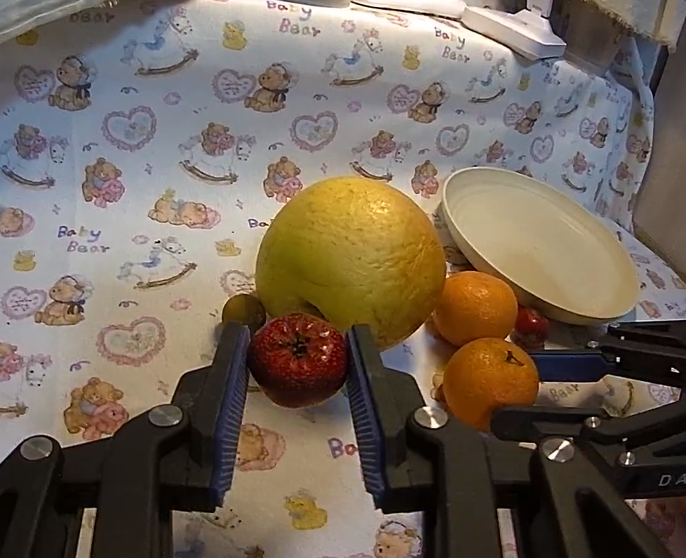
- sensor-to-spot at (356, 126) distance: 312mm.
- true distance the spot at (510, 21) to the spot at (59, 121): 373mm.
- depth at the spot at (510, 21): 315mm.
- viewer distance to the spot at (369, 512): 167mm.
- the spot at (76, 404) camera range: 163mm.
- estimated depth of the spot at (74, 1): 149mm.
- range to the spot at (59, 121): 217mm.
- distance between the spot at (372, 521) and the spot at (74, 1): 280mm.
